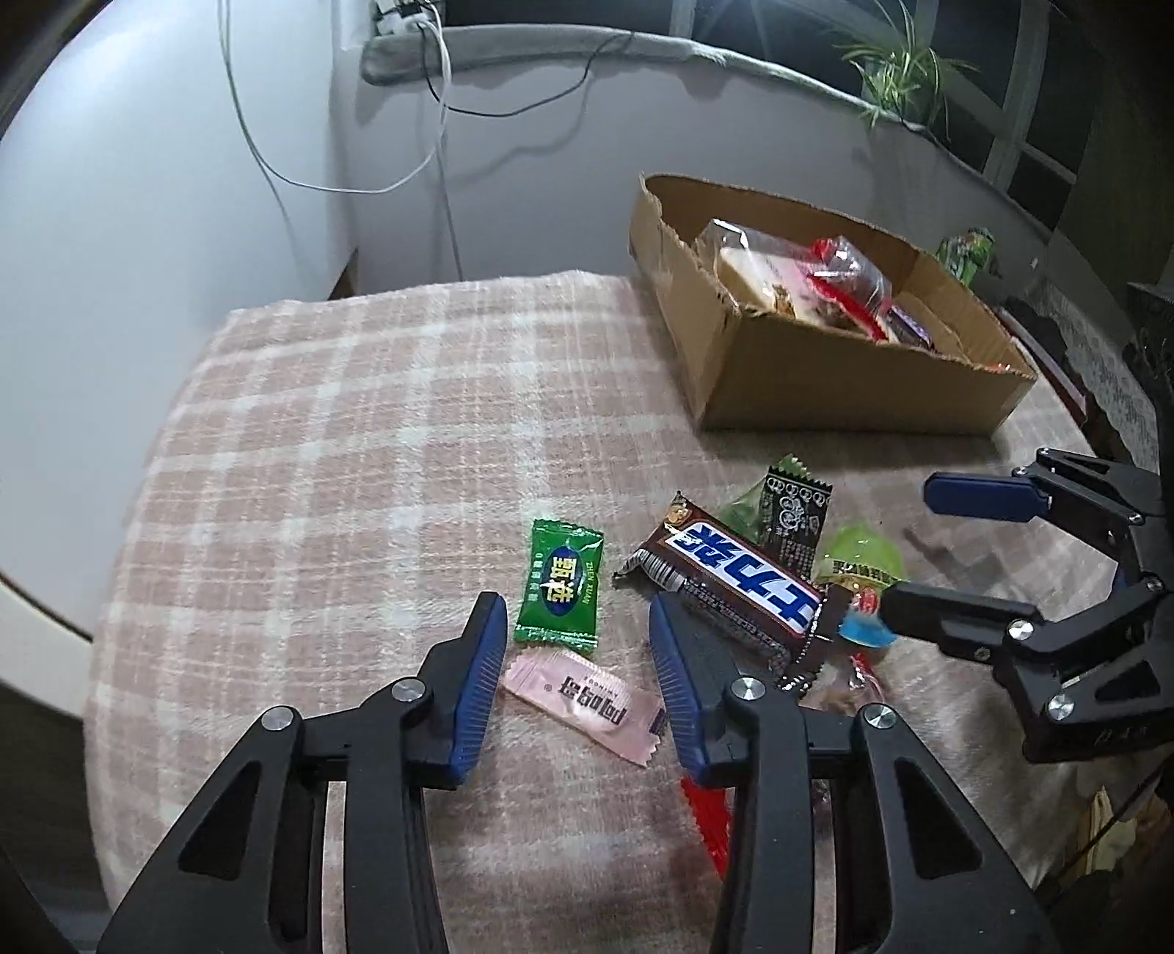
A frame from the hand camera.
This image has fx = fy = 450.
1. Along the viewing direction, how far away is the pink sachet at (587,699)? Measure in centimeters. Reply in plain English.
The camera sees the pink sachet at (587,699) at a depth of 12.0cm.
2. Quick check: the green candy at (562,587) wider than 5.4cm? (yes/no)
No.
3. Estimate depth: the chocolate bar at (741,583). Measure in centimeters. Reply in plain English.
The chocolate bar at (741,583) is at a depth of 13.0cm.
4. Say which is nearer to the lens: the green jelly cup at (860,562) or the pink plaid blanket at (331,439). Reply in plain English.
Between the pink plaid blanket at (331,439) and the green jelly cup at (860,562), the nearer to the camera turns out to be the green jelly cup.
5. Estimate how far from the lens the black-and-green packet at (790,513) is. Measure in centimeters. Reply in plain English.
Seen from the camera, the black-and-green packet at (790,513) lies at a depth of 15.4cm.
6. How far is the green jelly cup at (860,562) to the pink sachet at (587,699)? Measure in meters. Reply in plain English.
The distance from the green jelly cup at (860,562) to the pink sachet at (587,699) is 0.107m.
